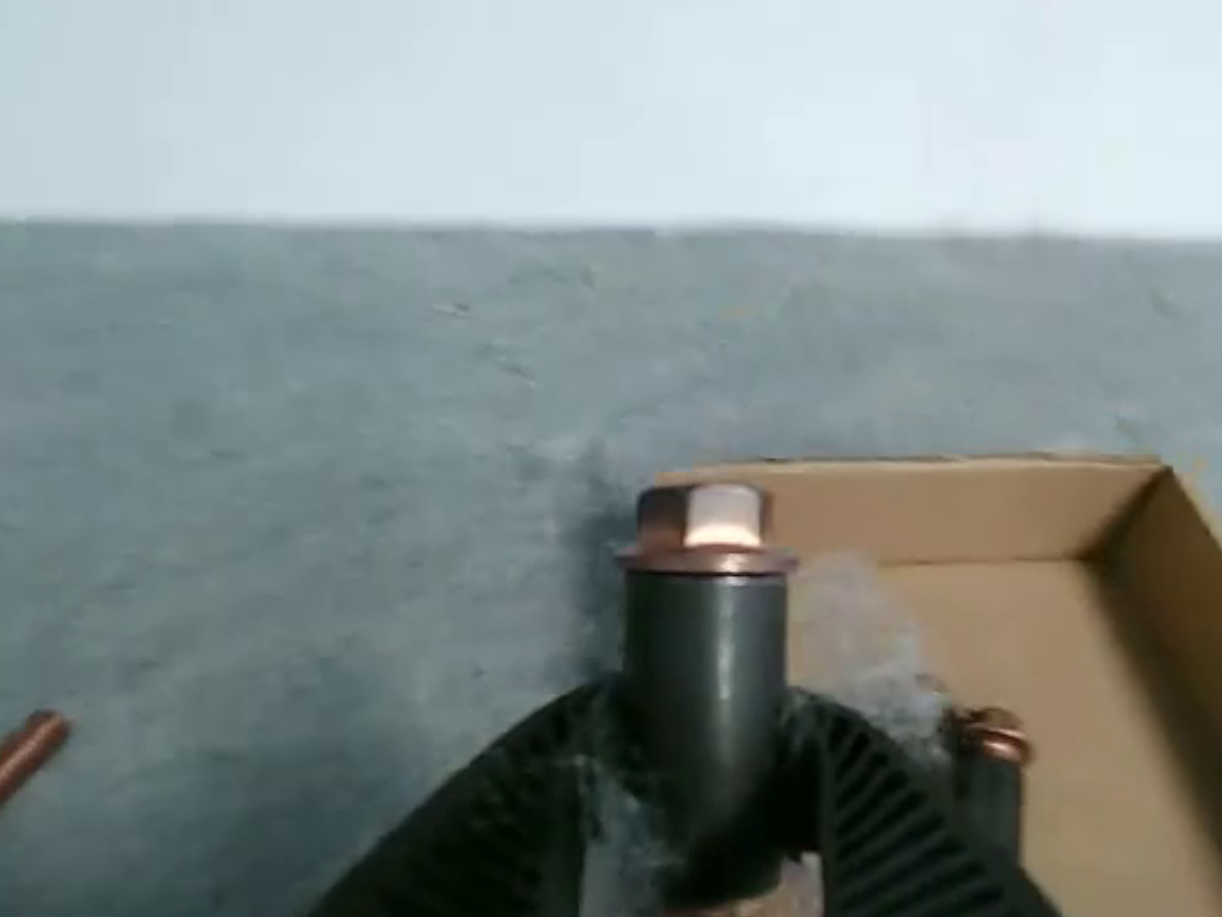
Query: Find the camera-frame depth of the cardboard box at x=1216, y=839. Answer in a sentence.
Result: Relative to the camera, the cardboard box at x=1216, y=839 sits at a depth of 273 millimeters.
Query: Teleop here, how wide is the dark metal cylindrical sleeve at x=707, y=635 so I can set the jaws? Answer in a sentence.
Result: Edge to edge, the dark metal cylindrical sleeve at x=707, y=635 spans 15 millimeters.
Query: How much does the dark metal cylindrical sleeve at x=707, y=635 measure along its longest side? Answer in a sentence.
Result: Measured end to end, the dark metal cylindrical sleeve at x=707, y=635 is approximately 35 millimeters.
